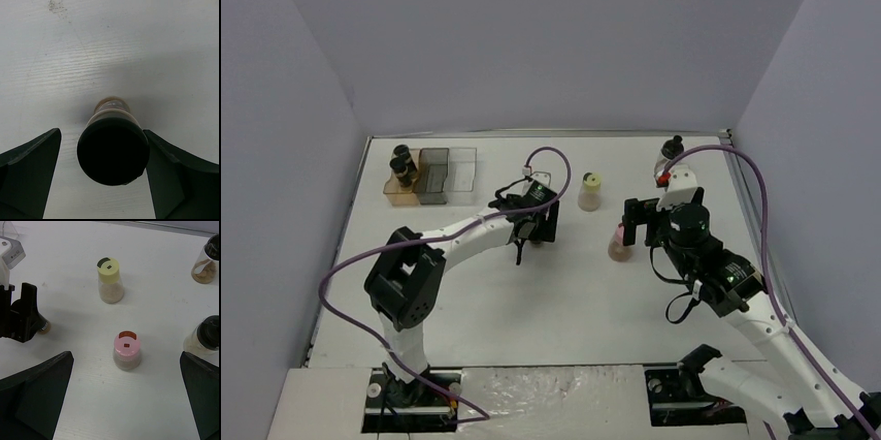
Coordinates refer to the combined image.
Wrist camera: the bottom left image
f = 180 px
Along the direction of approach, how far does the yellow-capped bottle located at (110, 280) lie ahead of the tips in centimeters? Spell it out.
twenty-four centimetres

Horizontal alignment with the yellow-capped bottle located at (110, 280) requires moving which way, left or right?
left

fingertips to the pink-capped bottle located at (127, 351), forward component along the tool axis only in centimeters? Spell it out.
nine centimetres

